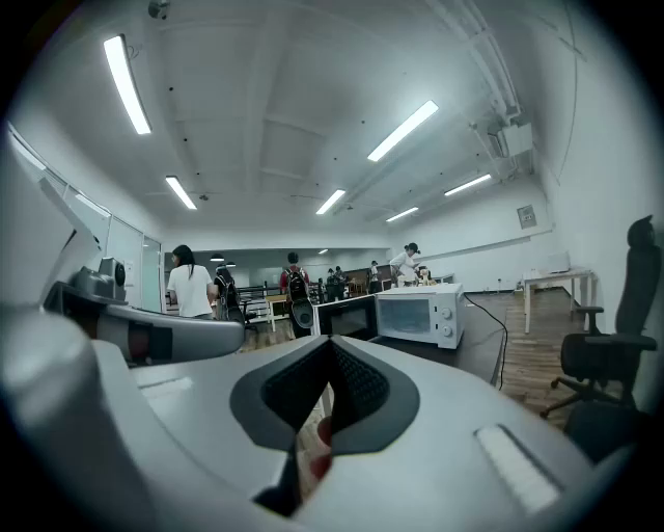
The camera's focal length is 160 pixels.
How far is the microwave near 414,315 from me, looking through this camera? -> roughly 2.3 ft
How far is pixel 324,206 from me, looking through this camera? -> roughly 12.4 ft
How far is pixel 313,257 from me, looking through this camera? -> roughly 19.4 ft
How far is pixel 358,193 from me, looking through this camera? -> roughly 14.7 ft
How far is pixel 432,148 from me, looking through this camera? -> roughly 8.5 ft
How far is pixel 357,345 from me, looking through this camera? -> roughly 0.3 ft
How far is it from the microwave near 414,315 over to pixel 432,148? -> roughly 12.0 ft
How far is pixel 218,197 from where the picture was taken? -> roughly 12.8 ft
